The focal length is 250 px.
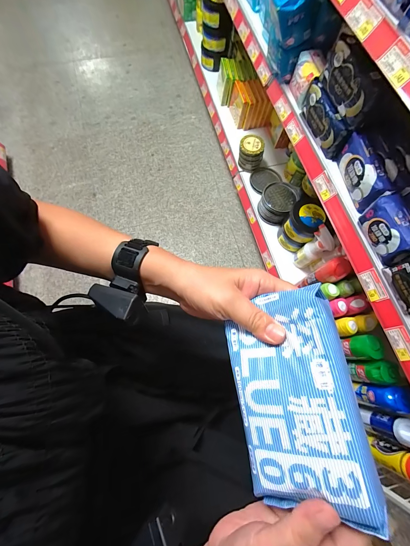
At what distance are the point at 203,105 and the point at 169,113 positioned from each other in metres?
0.202

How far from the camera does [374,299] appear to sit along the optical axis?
562mm

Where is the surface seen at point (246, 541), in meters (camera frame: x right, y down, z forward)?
(0.030, 0.195, 0.180)

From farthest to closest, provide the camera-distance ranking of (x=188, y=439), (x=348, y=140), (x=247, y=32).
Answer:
(x=247, y=32) → (x=348, y=140) → (x=188, y=439)

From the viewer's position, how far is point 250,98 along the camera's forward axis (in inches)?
43.07

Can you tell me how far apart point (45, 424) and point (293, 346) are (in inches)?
7.27

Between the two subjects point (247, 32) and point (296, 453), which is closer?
point (296, 453)

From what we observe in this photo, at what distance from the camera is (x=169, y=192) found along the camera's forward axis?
1.184 metres

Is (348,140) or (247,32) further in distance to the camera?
(247,32)

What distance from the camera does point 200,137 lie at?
130.6 cm

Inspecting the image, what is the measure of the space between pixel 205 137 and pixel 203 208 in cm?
43.5

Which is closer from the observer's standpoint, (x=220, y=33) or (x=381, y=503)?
(x=381, y=503)

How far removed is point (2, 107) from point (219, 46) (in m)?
1.129

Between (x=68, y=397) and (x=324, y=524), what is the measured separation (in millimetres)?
192

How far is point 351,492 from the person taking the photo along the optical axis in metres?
0.163

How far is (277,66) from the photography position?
0.718 metres

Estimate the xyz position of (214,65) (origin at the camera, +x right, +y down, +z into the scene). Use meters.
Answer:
(0.049, -1.062, 1.265)

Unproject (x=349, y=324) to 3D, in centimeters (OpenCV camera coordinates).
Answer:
(40.1, 14.3, 68.5)

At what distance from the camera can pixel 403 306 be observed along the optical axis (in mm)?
525

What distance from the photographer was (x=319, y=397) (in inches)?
7.05

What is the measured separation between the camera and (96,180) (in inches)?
46.51

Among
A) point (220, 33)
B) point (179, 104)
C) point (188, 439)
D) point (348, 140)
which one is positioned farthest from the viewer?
point (179, 104)

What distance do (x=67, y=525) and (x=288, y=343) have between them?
0.660ft
